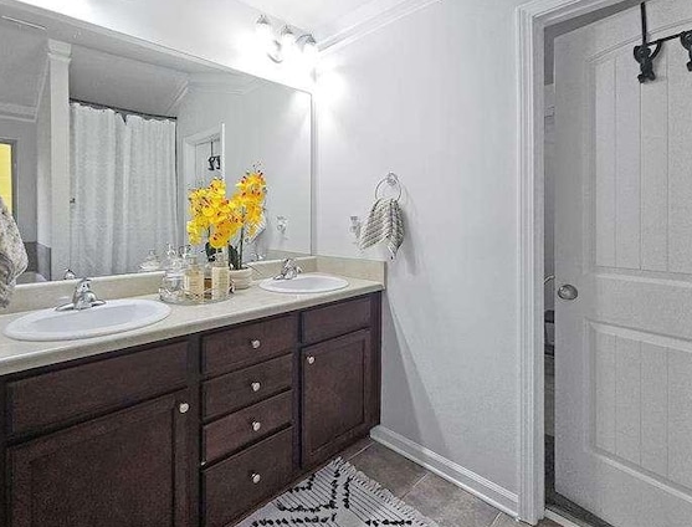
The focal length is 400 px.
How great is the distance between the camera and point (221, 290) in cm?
175

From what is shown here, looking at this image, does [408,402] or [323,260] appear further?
[323,260]

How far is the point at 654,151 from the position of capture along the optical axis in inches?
57.9

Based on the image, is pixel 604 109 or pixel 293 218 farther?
pixel 293 218

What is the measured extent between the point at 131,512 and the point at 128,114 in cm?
156

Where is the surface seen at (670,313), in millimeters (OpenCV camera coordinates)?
(1107, 173, 1443)

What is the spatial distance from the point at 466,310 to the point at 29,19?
210 centimetres

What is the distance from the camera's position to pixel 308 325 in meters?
1.78

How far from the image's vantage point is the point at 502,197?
1.69 meters

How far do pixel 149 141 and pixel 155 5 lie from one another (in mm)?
598

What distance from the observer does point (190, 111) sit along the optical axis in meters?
1.98

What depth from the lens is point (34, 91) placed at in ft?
4.89

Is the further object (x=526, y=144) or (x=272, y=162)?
(x=272, y=162)

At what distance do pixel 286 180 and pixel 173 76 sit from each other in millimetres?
803

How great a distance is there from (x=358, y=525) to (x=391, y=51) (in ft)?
7.14

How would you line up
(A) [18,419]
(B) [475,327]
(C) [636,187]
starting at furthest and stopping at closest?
1. (B) [475,327]
2. (C) [636,187]
3. (A) [18,419]

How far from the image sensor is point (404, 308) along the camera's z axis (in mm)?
2092

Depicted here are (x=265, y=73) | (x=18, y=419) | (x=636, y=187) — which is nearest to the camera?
(x=18, y=419)

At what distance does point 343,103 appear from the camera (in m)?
2.33

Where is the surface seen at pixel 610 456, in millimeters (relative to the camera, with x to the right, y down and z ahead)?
(1023, 750, 1616)

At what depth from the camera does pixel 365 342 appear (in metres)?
2.10

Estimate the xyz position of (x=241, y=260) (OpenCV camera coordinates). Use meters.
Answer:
(-0.54, -0.02, 2.06)

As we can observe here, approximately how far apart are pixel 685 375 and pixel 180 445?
170 centimetres
